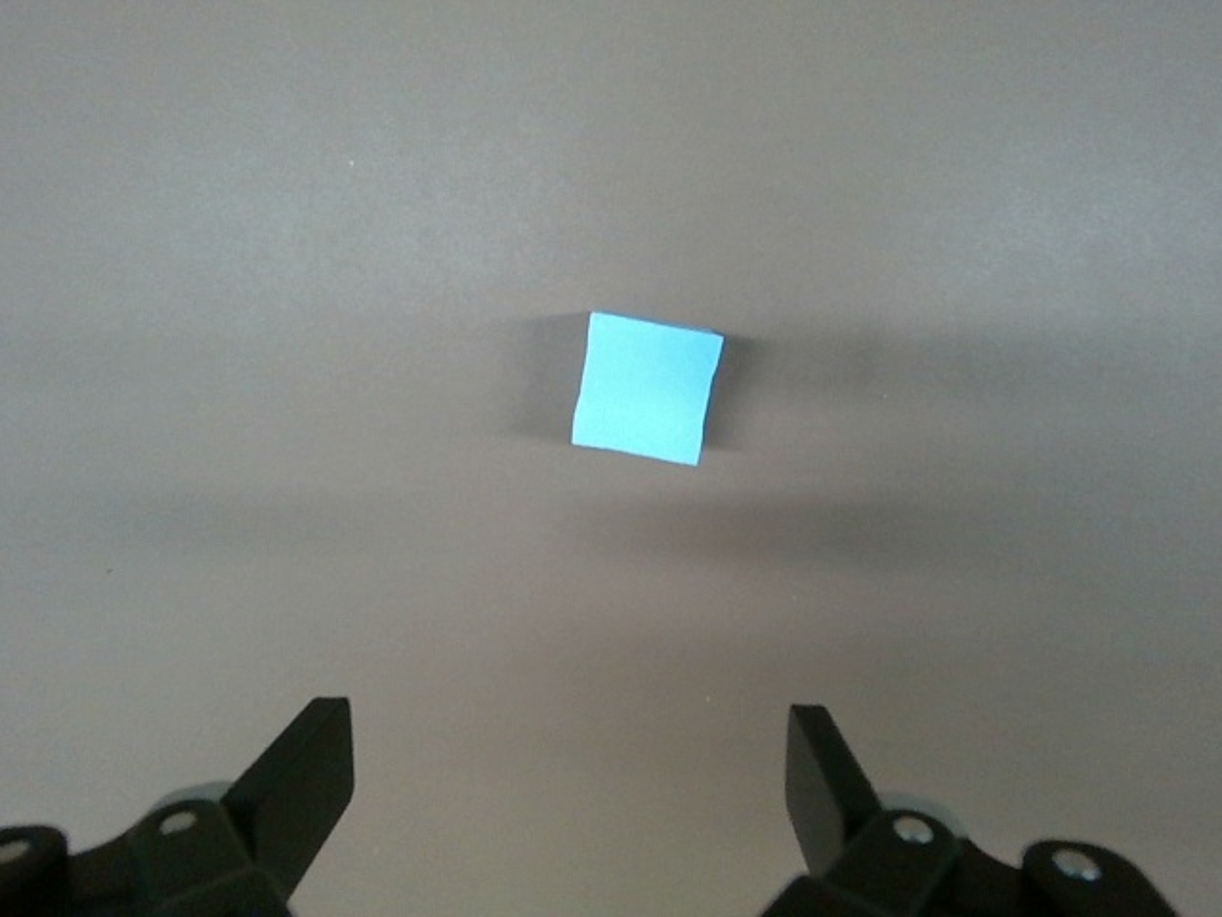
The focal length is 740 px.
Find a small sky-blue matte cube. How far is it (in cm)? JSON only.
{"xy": [646, 377], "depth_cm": 33.2}
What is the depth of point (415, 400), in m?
0.397
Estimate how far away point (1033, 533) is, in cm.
40.6
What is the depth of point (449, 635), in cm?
42.8
